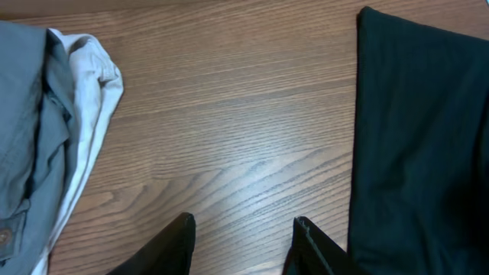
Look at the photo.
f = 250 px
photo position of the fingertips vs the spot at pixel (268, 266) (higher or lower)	Higher.
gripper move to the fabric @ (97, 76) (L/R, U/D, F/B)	Left by 173 millimeters / up by 10 millimeters / forward by 219 millimeters.
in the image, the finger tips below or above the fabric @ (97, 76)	Below.
